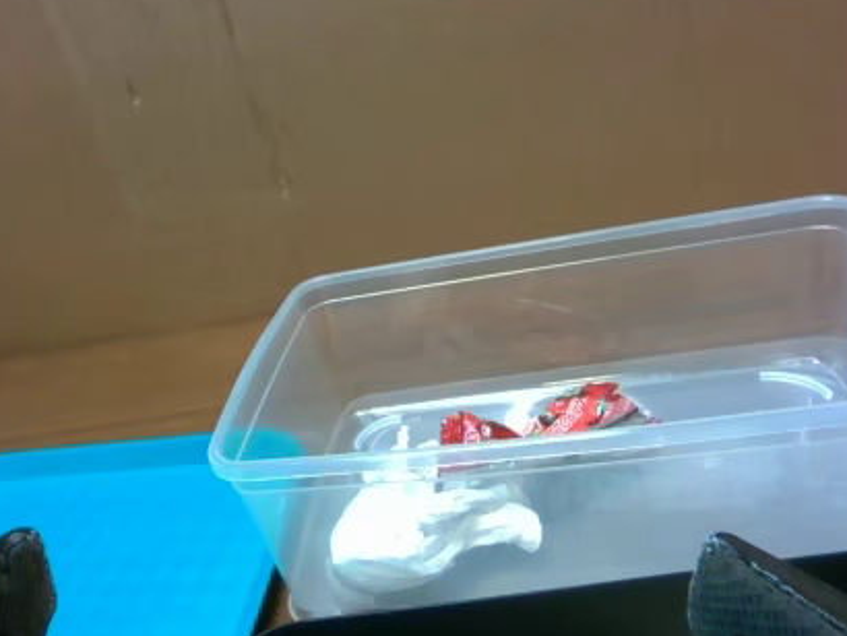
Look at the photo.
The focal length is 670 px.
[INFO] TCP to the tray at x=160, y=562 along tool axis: 22 centimeters
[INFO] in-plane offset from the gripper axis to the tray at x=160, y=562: left 12 centimeters, then down 21 centimeters
